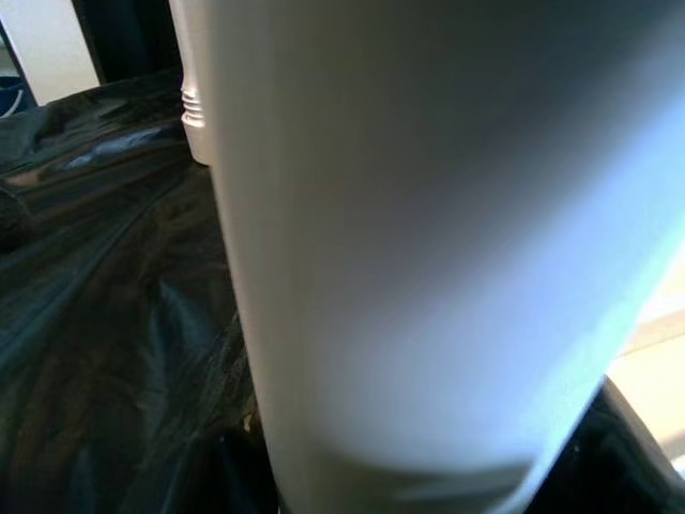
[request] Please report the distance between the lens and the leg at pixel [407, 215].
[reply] 4.2 cm
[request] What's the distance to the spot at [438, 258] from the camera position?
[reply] 4.5 cm
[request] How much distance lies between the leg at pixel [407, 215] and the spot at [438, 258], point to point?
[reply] 0.6 cm
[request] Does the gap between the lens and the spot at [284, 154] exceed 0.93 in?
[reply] Yes
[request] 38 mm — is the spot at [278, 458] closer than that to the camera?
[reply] No
